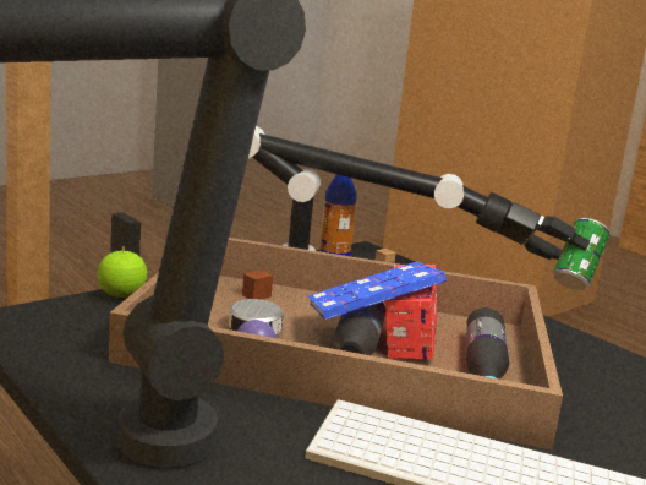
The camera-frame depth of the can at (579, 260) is 4.6ft.
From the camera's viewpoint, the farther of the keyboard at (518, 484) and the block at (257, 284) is the block.
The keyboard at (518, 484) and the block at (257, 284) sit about 1.9ft from each other.
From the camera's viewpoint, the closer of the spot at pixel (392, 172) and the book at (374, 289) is the book at (374, 289).
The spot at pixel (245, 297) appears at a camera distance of 4.4ft.
